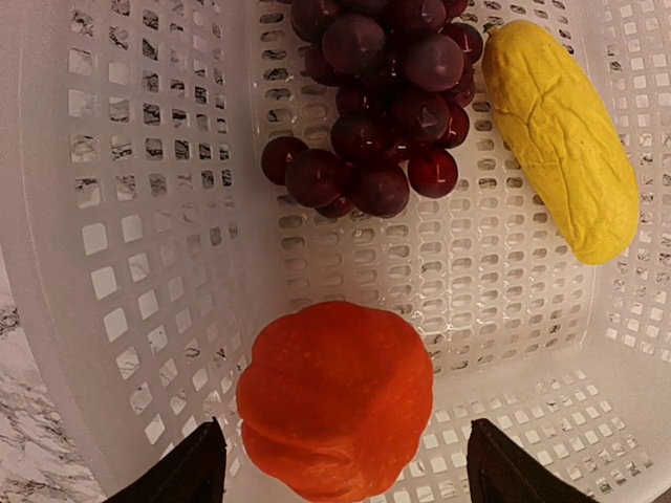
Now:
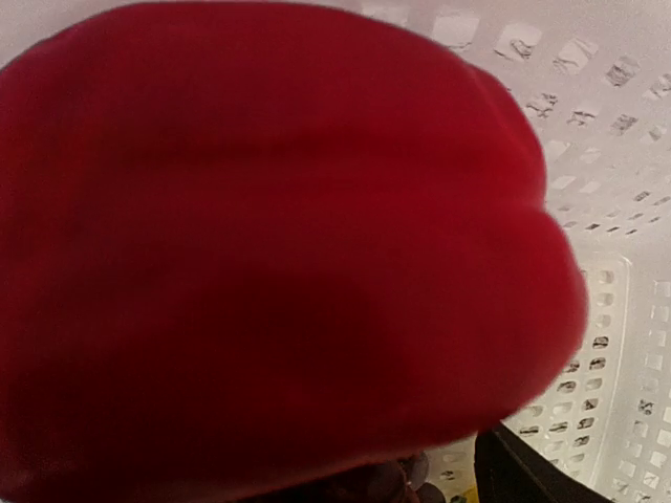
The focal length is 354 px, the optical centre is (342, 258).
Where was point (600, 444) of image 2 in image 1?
[583, 62]
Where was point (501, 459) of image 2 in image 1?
on the gripper
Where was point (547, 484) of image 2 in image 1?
on the gripper
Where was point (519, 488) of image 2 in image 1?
on the gripper
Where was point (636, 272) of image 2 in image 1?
out of view
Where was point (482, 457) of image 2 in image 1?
on the gripper
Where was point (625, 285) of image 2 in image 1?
out of view
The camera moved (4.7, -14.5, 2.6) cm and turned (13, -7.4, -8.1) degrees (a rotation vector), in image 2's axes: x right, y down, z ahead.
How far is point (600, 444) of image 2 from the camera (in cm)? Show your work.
Same point in image 1: (583, 62)
Lens distortion: too large to triangulate
Depth: about 12.1 cm
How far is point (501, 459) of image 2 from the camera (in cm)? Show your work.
Same point in image 1: it moves with the camera, so can't triangulate
Depth: about 7.3 cm
